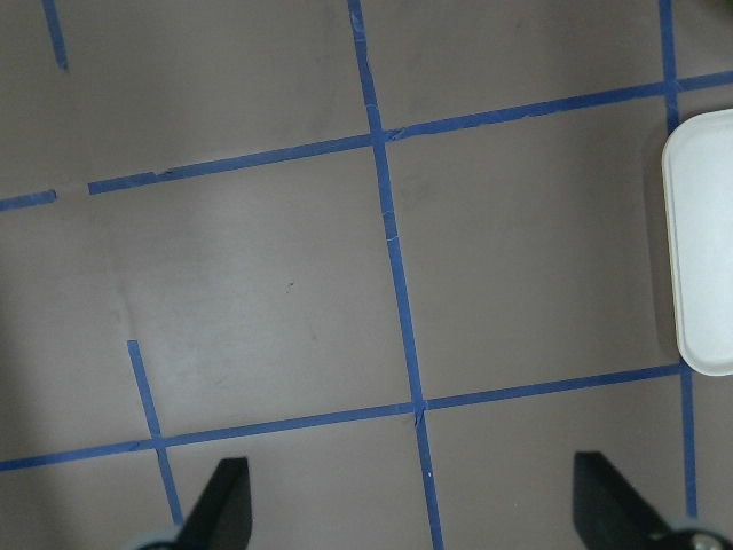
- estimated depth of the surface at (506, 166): 43.9 cm
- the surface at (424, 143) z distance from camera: 43.8 cm
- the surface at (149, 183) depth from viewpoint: 45.2 cm
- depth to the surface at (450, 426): 48.7 cm
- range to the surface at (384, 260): 45.9 cm
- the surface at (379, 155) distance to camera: 44.1 cm
